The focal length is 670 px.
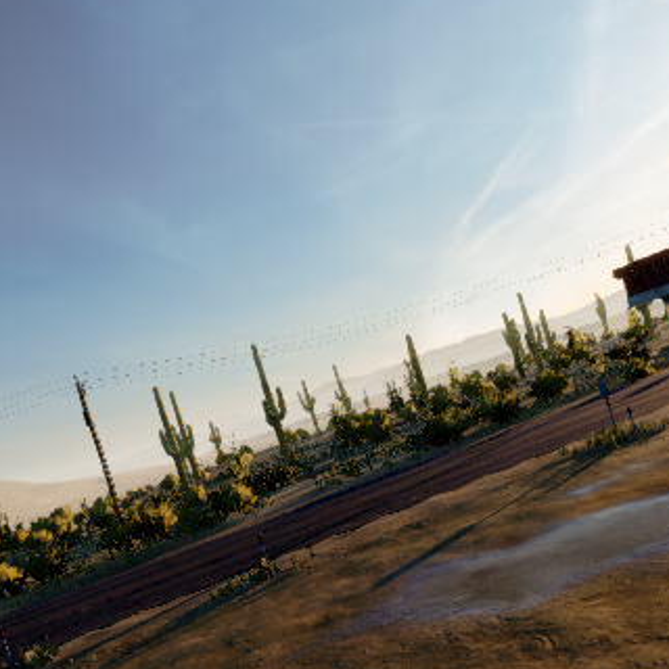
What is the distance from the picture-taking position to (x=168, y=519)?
30.5 m

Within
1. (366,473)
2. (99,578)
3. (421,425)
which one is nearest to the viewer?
(99,578)

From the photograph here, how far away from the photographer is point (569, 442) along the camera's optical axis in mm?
22359

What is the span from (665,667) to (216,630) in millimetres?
9345

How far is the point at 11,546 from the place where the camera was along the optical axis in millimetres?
50573

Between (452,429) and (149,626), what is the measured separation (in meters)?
20.1

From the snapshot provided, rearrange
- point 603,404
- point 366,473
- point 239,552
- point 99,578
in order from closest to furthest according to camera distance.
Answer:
point 239,552 < point 99,578 < point 603,404 < point 366,473

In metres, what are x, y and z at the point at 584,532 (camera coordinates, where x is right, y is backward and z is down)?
(4.94, -12.76, 3.98)

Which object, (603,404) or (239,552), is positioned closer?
(239,552)

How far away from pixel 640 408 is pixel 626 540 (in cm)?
1474

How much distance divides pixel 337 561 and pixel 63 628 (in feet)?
27.0

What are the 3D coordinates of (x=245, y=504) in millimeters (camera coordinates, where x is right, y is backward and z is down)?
(-4061, -29636, 7966)

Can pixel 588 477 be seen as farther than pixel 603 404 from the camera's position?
No

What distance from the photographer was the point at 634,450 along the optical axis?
18.5m

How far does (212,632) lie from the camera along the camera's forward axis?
13297 mm

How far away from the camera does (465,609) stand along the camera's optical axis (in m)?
10.5

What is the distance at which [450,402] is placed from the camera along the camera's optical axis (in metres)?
53.3

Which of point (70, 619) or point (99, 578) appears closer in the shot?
point (70, 619)

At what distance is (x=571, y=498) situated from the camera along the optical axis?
15451 millimetres

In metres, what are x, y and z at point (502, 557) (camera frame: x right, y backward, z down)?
(3.33, -12.68, 4.47)

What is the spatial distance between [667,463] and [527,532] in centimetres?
471

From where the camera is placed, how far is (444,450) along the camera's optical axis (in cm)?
3159

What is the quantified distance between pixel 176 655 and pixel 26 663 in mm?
4673
